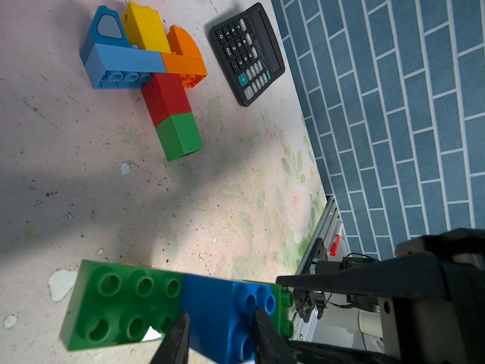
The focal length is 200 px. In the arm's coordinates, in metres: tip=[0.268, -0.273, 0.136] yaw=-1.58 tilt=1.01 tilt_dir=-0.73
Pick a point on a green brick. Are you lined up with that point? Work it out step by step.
Green brick: at (125, 298)
Going straight down, the gripper lands at: (220, 310)
Error right in the picture ≈ -0.033 m
Error up in the picture ≈ 0.006 m
Picture right, in the arm's axes = (cos(yaw), sin(yaw)) = (cos(-1.58), sin(-1.58)) = (-0.009, -1.000)
Picture up, in the arm's axes = (-sin(yaw), cos(yaw)) = (1.000, -0.009)
Move = error right × picture right + error up × picture up = -0.033 × (-0.009, -1.000) + 0.006 × (1.000, -0.009) = (0.006, 0.033) m
Goal = tip + move = (0.268, -0.273) + (0.006, 0.033) = (0.274, -0.240) m
Length of the move = √(0.006² + 0.033²) = 0.034 m
Lined up (within 0.02 m)? 0.034 ≥ 0.02, so no
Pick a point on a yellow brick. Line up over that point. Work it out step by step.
Yellow brick: at (141, 19)
Going straight down, the gripper lands at: (220, 310)
Error right in the picture ≈ -0.016 m
Error up in the picture ≈ 0.222 m
Picture right, in the arm's axes = (cos(yaw), sin(yaw)) = (cos(-1.58), sin(-1.58)) = (-0.009, -1.000)
Picture up, in the arm's axes = (-sin(yaw), cos(yaw)) = (1.000, -0.009)
Move = error right × picture right + error up × picture up = -0.016 × (-0.009, -1.000) + 0.222 × (1.000, -0.009) = (0.222, 0.014) m
Goal = tip + move = (0.268, -0.273) + (0.222, 0.014) = (0.490, -0.259) m
Length of the move = √(0.222² + 0.014²) = 0.222 m
Lined up before moving (within 0.02 m)? 0.222 ≥ 0.02, so no
